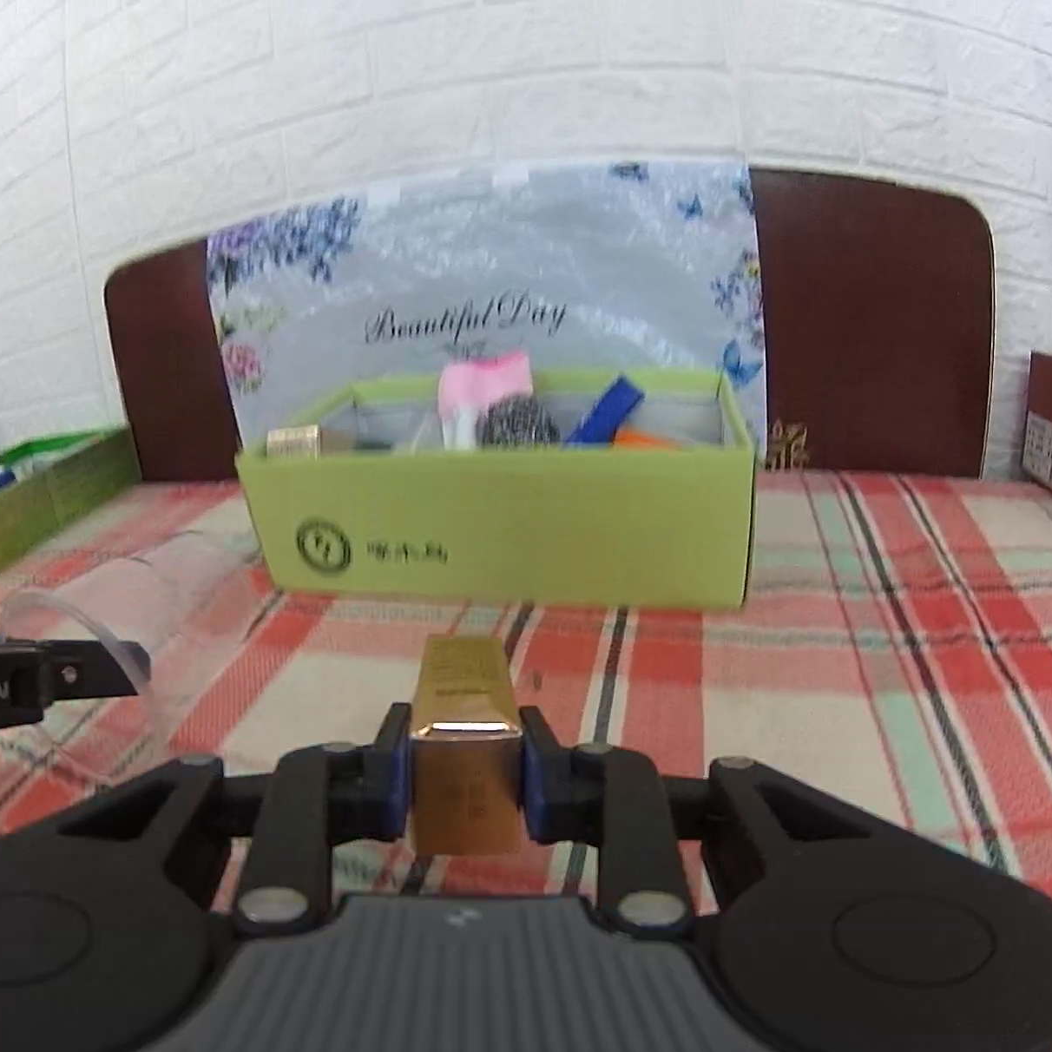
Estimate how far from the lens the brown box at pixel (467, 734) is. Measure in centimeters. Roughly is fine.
Around 12 centimeters

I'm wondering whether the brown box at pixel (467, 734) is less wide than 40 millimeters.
Yes

